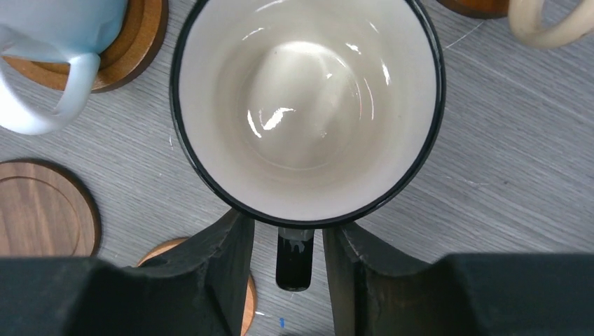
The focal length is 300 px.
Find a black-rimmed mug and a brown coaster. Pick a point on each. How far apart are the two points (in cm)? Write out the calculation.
Black-rimmed mug: at (308, 77), depth ≈ 12.7 cm
Brown coaster: at (127, 59), depth ≈ 18.3 cm
Gap in the image plane ≈ 11.1 cm
Depth gap = 18.3 − 12.7 = 5.6 cm
Straight-line distance = √(gap in the image plane² + depth gap²) = √(11.1² + 5.6²) = 12.4 cm
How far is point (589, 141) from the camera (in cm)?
20.5
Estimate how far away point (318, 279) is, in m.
0.217
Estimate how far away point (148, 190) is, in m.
0.205
